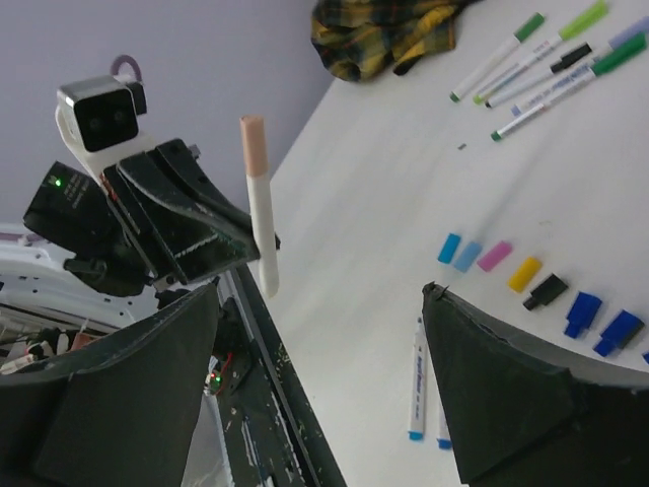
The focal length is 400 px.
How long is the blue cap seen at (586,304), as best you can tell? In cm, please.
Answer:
3.3
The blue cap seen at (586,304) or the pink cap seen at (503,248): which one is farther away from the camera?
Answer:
pink cap
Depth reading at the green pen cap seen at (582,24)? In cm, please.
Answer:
38.5
